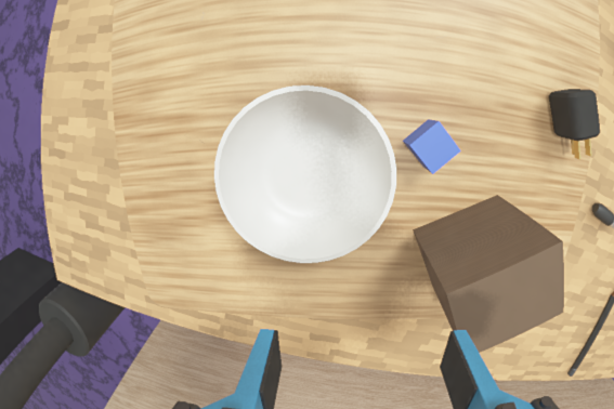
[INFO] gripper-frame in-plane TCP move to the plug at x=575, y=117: right 15.3 cm and up 10.1 cm
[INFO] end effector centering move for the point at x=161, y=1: left 14.0 cm and up 18.4 cm
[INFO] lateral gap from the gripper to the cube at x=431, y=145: right 4.7 cm
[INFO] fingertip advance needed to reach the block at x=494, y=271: 4.2 cm
